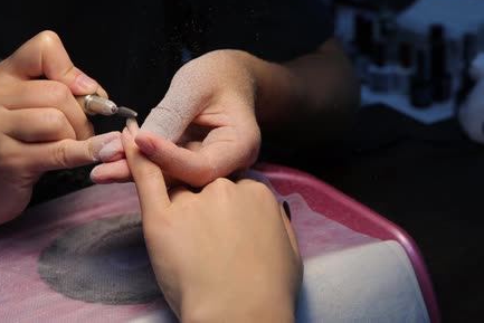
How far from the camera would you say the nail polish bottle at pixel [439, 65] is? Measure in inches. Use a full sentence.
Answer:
In camera coordinates, the nail polish bottle at pixel [439, 65] has a depth of 39 inches.
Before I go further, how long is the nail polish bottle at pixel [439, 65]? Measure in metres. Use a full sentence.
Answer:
In real life, the nail polish bottle at pixel [439, 65] is about 0.07 metres long.
